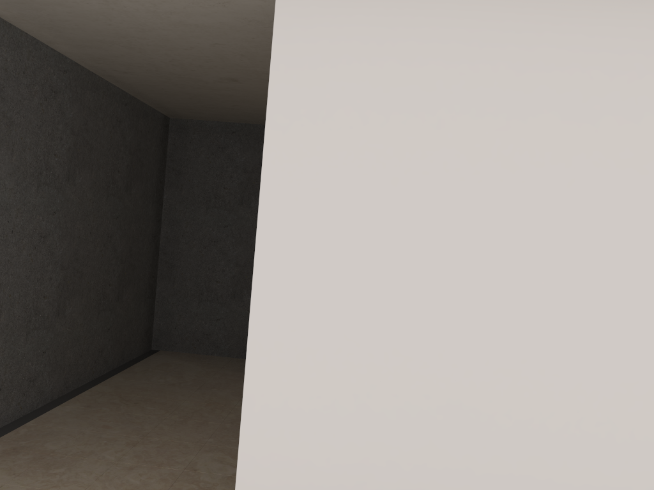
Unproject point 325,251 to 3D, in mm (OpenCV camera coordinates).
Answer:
(-6, 23, 2154)

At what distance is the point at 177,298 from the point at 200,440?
262 centimetres

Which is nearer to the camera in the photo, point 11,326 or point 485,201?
point 485,201

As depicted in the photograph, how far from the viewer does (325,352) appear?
2158mm

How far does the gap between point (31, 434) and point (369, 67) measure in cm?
307

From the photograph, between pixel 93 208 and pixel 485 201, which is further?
pixel 93 208

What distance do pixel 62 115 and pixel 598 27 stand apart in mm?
3455

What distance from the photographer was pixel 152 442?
11.7 ft

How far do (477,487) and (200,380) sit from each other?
341cm

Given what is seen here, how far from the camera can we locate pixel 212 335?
605 cm

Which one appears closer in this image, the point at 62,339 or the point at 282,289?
the point at 282,289

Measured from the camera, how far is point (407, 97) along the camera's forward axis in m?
2.12

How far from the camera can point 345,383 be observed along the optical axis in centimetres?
216

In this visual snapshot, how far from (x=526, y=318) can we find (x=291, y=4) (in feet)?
4.84

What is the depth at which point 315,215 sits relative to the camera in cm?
215

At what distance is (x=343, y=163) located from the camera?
2.14 m

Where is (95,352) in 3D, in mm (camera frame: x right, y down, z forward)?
(-1969, 915, 4818)

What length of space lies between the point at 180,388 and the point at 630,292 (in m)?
3.72

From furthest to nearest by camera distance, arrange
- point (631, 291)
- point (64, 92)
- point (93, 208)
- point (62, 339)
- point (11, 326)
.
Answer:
point (93, 208) → point (62, 339) → point (64, 92) → point (11, 326) → point (631, 291)

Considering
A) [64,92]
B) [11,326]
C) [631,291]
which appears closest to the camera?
[631,291]

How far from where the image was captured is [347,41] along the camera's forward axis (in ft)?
7.01

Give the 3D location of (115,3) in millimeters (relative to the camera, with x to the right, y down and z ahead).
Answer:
(-1085, -1243, 2911)

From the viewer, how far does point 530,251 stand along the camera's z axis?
210 centimetres
